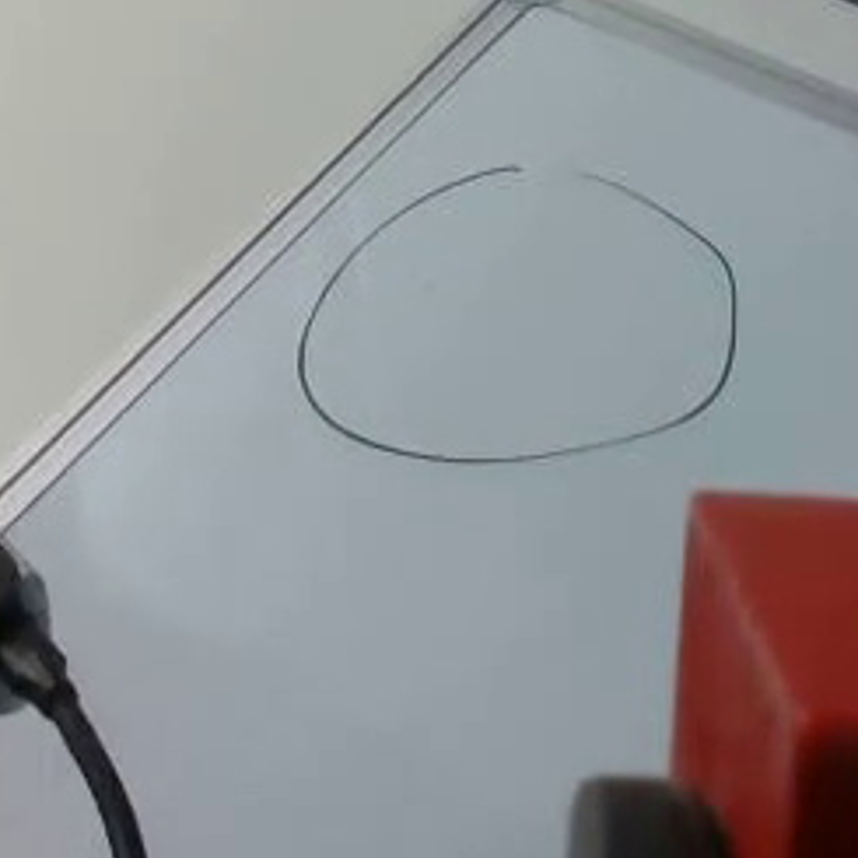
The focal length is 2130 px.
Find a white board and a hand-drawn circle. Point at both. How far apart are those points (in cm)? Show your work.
White board: at (621, 264), depth ≈ 67.1 cm
Hand-drawn circle: at (530, 316), depth ≈ 65.9 cm
Offset in the image plane ≈ 3.4 cm
Depth offset = 67.1 - 65.9 = 1.2 cm
Distance = √(offset in the image plane² + depth offset²) = √(3.4² + 1.2²) = 3.6 cm
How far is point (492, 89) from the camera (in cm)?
73.1
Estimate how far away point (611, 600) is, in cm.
59.0
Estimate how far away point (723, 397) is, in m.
0.64
